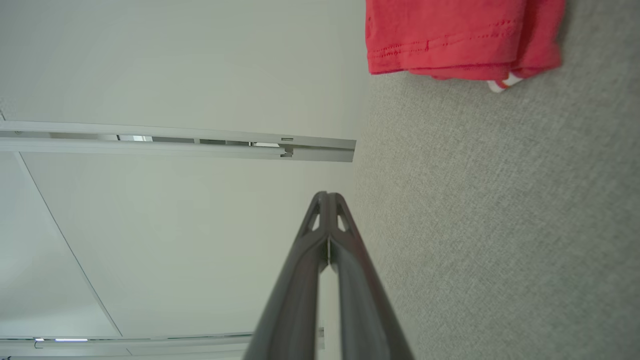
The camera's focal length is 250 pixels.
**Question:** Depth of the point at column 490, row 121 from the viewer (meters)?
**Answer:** 0.149 meters

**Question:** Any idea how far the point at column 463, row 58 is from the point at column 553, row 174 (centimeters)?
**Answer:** 7.1 centimeters

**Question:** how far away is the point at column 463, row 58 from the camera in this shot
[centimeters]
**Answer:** 12.4 centimeters

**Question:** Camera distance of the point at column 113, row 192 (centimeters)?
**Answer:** 62.0 centimeters

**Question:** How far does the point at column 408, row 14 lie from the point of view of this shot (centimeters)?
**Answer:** 16.9 centimeters

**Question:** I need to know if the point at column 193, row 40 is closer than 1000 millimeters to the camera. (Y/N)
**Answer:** Y

